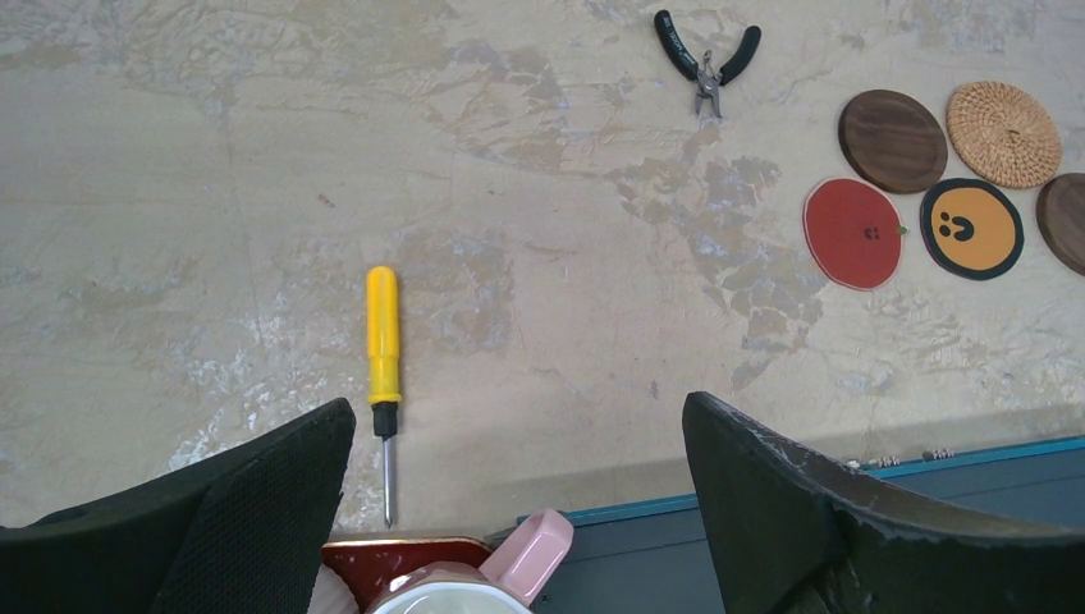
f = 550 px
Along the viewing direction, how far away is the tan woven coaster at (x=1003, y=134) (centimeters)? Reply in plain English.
Looking through the camera, the tan woven coaster at (x=1003, y=134) is about 43.9 centimeters away.

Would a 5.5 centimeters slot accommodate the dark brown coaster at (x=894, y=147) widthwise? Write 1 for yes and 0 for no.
0

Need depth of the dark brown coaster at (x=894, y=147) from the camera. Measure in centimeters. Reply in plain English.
The estimated depth of the dark brown coaster at (x=894, y=147) from the camera is 42.0 centimeters.

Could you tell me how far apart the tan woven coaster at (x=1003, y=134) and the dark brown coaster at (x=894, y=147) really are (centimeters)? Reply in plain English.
The actual distance between the tan woven coaster at (x=1003, y=134) and the dark brown coaster at (x=894, y=147) is close to 10.4 centimeters.

